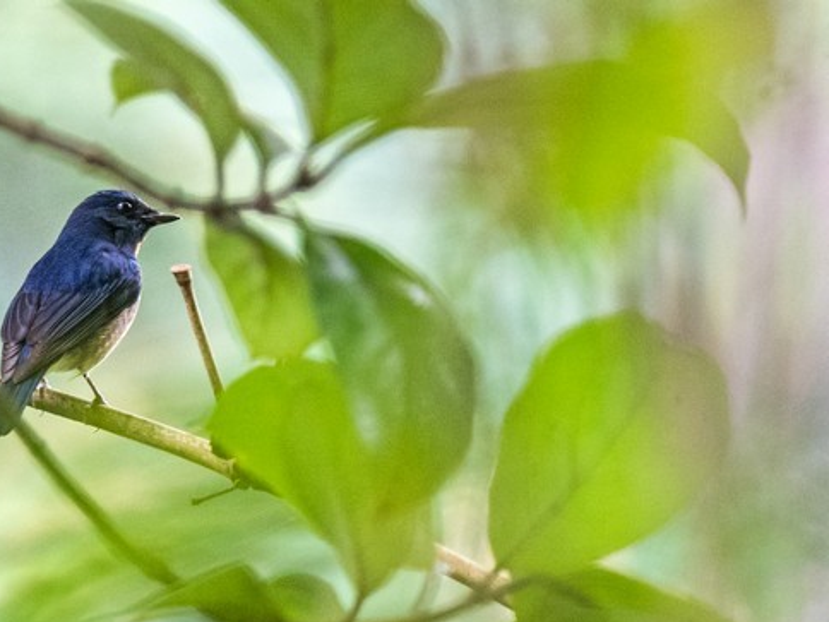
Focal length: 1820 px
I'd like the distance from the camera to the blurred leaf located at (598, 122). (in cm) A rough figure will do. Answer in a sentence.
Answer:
From the viewpoint of this photo, the blurred leaf located at (598, 122) is 60 centimetres away.
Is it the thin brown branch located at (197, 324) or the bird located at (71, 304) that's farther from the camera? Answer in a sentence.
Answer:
Checking the thin brown branch located at (197, 324) against the bird located at (71, 304), the farther from the camera turns out to be the bird.
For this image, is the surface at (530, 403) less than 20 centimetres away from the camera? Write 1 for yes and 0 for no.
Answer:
0
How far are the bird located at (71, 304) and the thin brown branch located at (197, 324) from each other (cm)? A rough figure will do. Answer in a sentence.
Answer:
Measured point to point, the bird located at (71, 304) and the thin brown branch located at (197, 324) are 23 centimetres apart.
